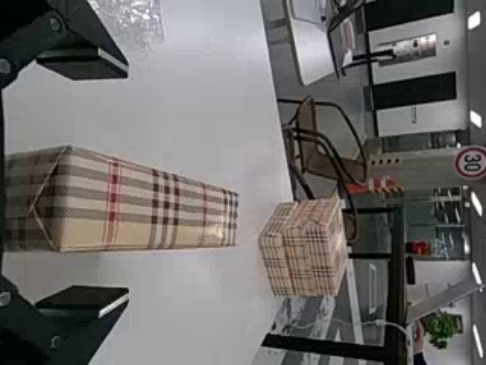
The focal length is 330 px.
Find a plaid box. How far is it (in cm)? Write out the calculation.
Position in the image: (143, 209)
Opposite edges: (121, 160), (121, 250)
Span in pixels = 250 − 160 = 90 px
True span ≈ 2.9 cm
Depth = focal length × true span / span in pixels = 330 × 2.9 / 90 = 10.6 cm
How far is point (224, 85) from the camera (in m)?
0.39
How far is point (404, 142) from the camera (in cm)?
764.0
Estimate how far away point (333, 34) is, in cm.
152.8
